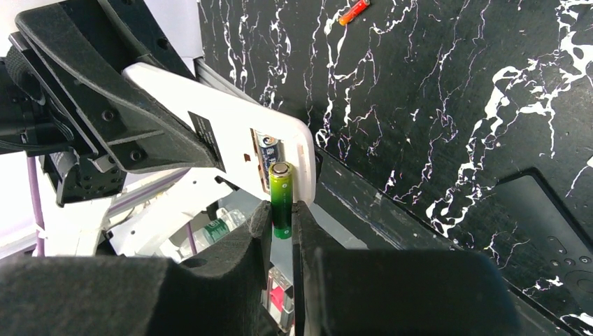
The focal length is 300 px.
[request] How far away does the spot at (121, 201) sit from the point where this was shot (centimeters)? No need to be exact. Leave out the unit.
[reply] 68
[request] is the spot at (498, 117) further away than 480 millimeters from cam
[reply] no
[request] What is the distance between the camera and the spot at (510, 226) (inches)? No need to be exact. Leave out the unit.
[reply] 13
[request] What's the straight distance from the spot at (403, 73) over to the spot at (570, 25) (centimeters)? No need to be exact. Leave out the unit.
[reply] 14
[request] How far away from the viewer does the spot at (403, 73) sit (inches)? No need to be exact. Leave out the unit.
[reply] 13
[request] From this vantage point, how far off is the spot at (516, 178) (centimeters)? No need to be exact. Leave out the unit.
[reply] 29
